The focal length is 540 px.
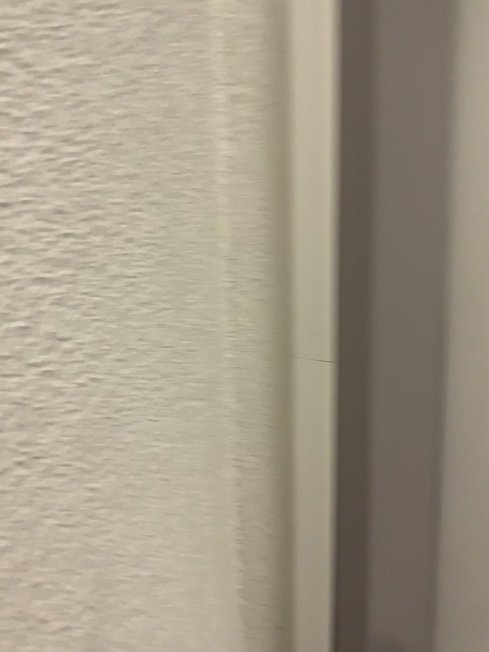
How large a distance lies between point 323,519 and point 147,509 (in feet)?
0.58

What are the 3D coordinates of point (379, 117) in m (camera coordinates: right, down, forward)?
(0.10, -0.15, 0.40)

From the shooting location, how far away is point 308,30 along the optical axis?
38cm

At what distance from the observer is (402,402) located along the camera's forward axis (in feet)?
1.51

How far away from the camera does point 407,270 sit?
17.1 inches

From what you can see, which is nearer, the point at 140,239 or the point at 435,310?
the point at 140,239

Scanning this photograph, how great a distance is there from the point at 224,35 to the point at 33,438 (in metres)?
0.33

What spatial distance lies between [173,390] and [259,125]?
228mm

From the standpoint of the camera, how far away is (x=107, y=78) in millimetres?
277

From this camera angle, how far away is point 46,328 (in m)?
0.23

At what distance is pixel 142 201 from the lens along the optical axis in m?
0.32

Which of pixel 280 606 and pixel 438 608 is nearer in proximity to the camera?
pixel 280 606

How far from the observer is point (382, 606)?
0.54 m

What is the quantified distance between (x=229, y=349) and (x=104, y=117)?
234 millimetres

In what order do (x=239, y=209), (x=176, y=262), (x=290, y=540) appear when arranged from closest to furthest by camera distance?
(x=176, y=262)
(x=239, y=209)
(x=290, y=540)

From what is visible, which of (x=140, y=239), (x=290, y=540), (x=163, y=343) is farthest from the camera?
(x=290, y=540)

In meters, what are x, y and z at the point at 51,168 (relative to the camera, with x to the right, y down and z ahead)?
(-0.08, -0.06, 0.23)

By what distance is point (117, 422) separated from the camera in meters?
0.29

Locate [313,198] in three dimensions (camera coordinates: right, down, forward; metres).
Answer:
(0.05, -0.09, 0.40)

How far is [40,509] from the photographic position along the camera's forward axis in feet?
0.74

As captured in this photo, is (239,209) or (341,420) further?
(239,209)

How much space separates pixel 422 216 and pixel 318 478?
0.23m

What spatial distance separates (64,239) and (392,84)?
0.90 ft
